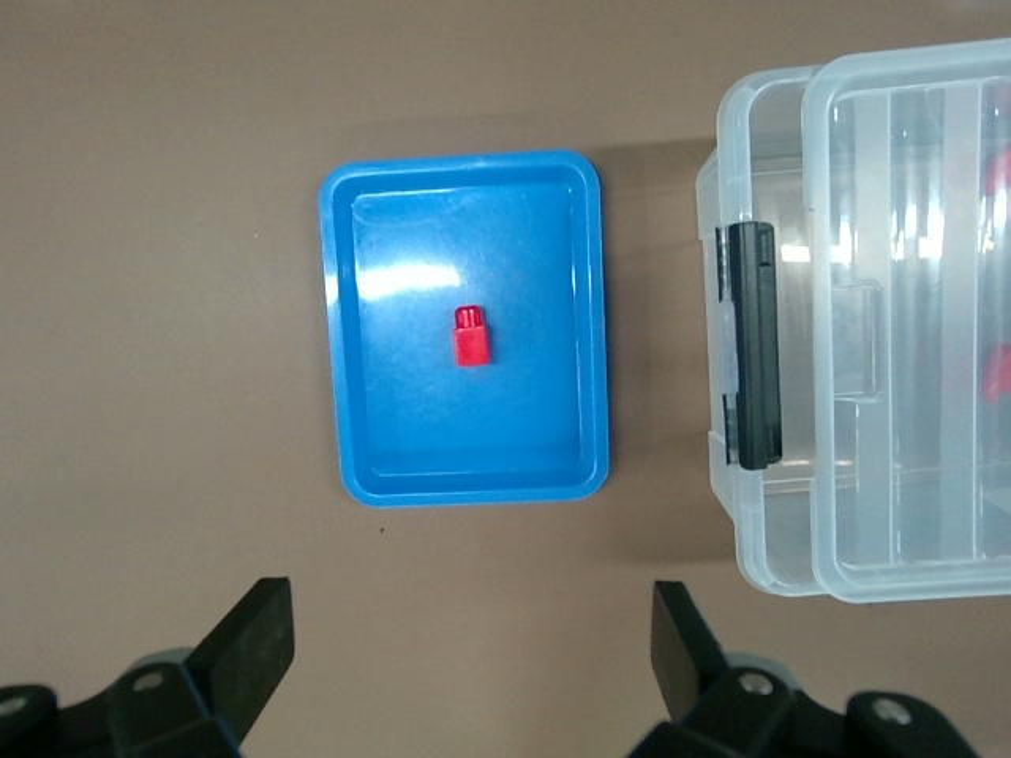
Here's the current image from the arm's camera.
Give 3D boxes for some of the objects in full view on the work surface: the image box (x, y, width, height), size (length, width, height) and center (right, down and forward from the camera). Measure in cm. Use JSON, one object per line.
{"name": "blue plastic tray", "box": [319, 152, 291, 355], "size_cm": [33.0, 26.4, 2.8], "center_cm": [-3.7, -4.2, 60.1]}

